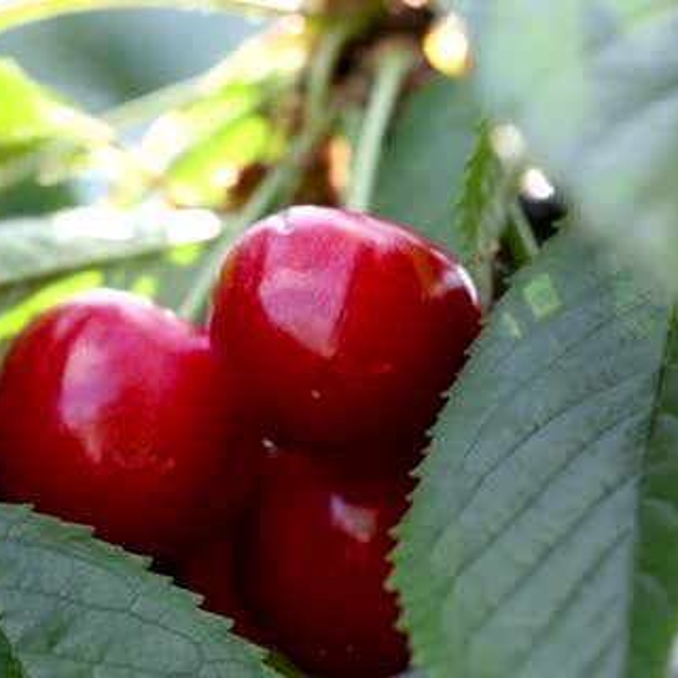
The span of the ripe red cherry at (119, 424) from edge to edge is 2.4 centimetres.
